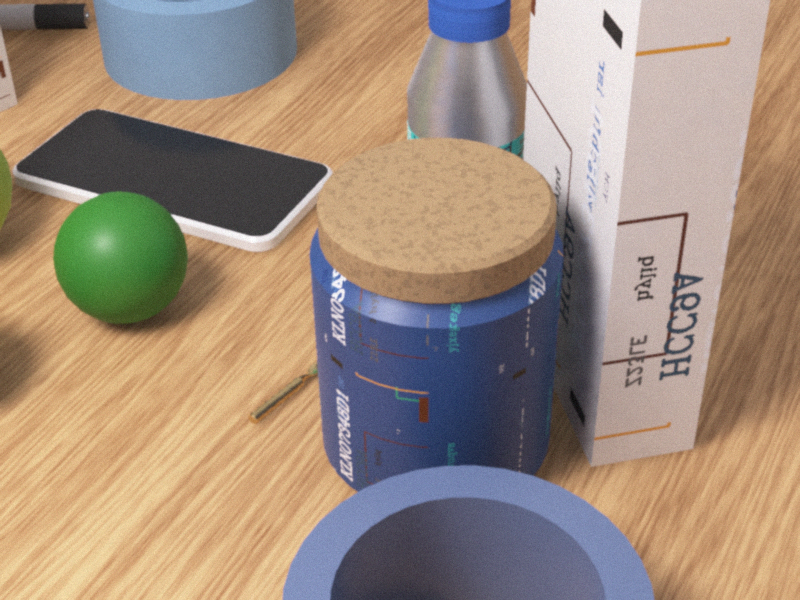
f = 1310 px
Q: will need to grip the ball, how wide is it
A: 5.1 centimeters
